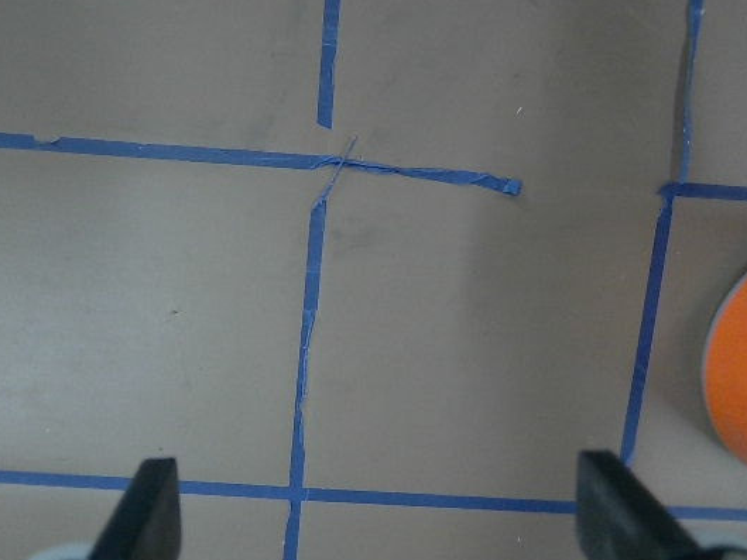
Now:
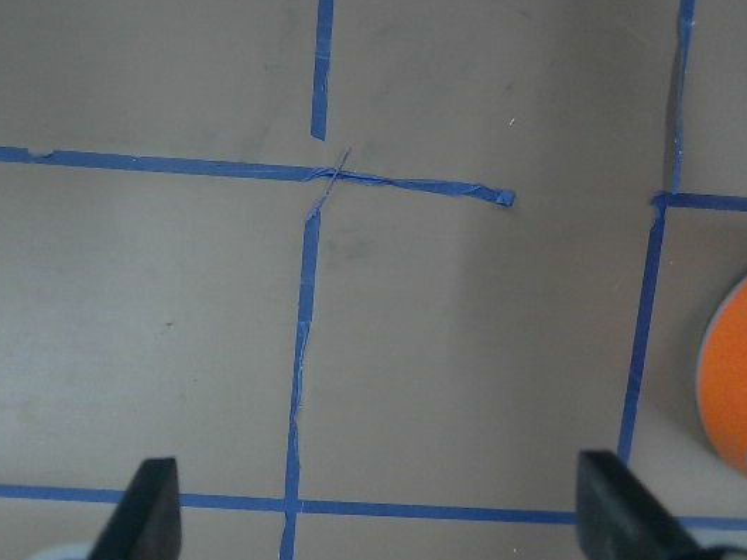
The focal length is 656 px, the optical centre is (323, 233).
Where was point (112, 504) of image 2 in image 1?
[115, 496]
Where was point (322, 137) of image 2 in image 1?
[329, 125]
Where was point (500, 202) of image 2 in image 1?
[507, 191]
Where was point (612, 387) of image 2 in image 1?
[617, 377]
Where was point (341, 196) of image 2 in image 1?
[347, 185]
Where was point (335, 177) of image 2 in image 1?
[341, 165]
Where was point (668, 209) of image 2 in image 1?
[675, 199]
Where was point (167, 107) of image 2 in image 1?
[173, 95]
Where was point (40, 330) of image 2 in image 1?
[45, 318]
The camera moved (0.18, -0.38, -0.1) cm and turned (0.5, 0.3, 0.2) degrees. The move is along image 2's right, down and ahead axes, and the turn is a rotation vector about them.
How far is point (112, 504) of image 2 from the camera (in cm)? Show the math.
In image 1: (115, 496)
Lens distortion: small
Without the rotation = (115, 496) rotated by (-0.5, -0.3, -0.2) degrees = (111, 504)
Disparity in x = 111 − 112 = -1 px, too small to triangulate
Estimated depth ≈ 46.5 cm
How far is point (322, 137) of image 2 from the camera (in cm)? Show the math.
In image 1: (329, 125)
Lens distortion: small
Without the rotation = (329, 125) rotated by (-0.5, -0.3, -0.2) degrees = (325, 131)
Disparity in y = 131 − 137 = -6 px, too small to triangulate
Estimated depth ≈ 43.4 cm
